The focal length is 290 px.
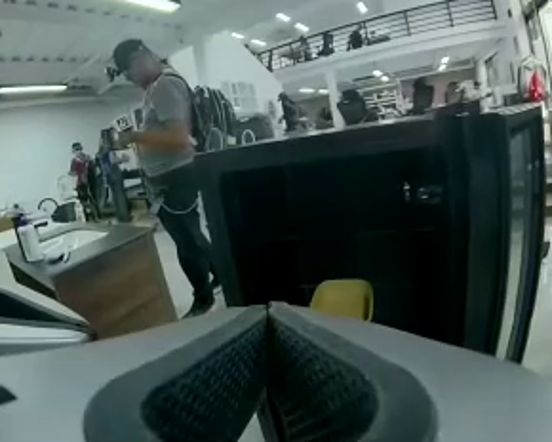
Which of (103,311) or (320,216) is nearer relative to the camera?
(320,216)

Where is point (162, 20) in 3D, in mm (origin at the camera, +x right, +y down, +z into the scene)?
(-1490, -2546, 2986)

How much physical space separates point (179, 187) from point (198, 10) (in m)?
2.865

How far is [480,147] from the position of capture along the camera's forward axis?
26.3 centimetres

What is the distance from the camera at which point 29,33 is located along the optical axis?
2368 mm

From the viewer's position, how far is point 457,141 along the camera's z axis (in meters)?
0.293

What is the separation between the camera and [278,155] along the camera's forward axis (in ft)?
1.236

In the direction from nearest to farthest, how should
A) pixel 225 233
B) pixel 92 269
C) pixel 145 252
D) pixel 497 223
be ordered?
pixel 497 223
pixel 225 233
pixel 92 269
pixel 145 252

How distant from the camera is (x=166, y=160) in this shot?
1416 mm

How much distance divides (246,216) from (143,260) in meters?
0.937

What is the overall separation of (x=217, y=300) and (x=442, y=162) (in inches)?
70.30

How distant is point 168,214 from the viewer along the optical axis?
1.545m

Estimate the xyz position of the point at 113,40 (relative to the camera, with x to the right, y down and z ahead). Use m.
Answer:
(-2.330, -2.451, 3.201)

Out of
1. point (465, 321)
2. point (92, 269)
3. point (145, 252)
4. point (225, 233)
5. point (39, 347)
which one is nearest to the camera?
point (39, 347)

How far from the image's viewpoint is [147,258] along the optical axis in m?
1.236

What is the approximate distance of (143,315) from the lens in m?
1.250

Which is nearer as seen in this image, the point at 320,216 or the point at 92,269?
the point at 320,216

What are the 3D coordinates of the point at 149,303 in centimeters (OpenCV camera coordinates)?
(-57.7, 39.7, 127.9)

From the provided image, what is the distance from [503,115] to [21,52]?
16.264 feet

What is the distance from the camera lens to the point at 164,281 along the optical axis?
1358mm

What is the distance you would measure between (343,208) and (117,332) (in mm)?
1119

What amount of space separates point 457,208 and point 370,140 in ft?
0.464

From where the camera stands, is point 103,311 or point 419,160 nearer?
point 419,160
